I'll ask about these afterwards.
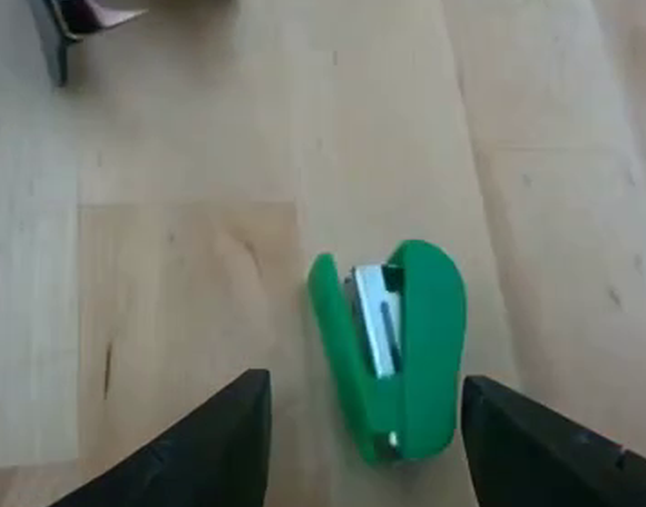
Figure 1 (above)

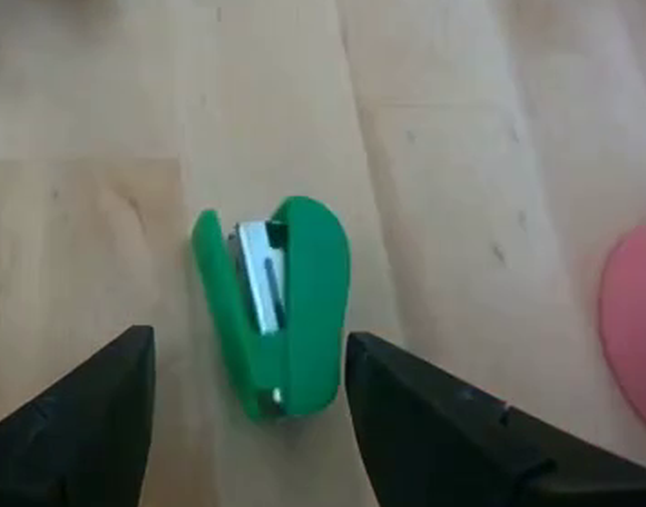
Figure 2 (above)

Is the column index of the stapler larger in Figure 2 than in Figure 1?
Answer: No.
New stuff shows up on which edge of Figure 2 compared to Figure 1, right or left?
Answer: Right.
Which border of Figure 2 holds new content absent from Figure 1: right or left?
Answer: Right.
